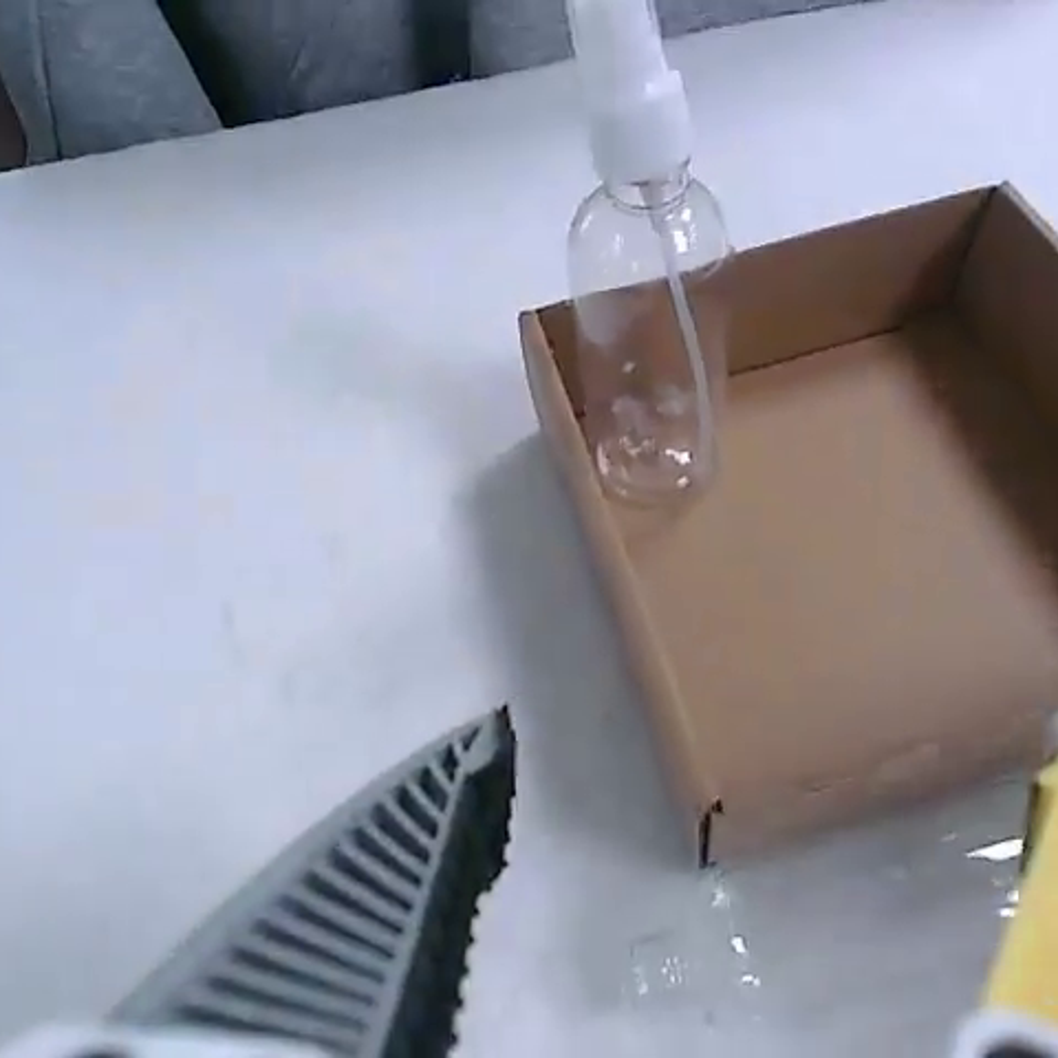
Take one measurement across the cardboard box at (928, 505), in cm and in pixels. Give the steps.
Physical size ≈ 16.3 cm
Edges: (828, 229), (1022, 761)
Size in the image = √((1022 - 828)² + (761 - 229)²) = 566 px
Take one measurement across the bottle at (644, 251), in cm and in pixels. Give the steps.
Physical size ≈ 4.2 cm
Edges: (569, 251), (730, 251)
Size in the image = 730 - 569 = 161 px
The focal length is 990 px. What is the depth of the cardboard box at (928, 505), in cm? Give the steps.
Distance from the camera = focal length × physical size / size in the image = 990 × 16.3 / 566 = 28.5 cm
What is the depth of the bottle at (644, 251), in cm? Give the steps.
Distance from the camera = focal length × physical size / size in the image = 990 × 4.2 / 161 = 25.8 cm
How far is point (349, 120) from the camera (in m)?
0.413
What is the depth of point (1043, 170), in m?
0.376
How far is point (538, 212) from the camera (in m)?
0.378
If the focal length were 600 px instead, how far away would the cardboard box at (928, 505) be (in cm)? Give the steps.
Distance from the camera = focal length × physical size / size in the image = 600 × 16.3 / 566 = 17.3 cm
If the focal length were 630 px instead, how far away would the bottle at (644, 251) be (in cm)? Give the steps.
Distance from the camera = focal length × physical size / size in the image = 630 × 4.2 / 161 = 16.4 cm
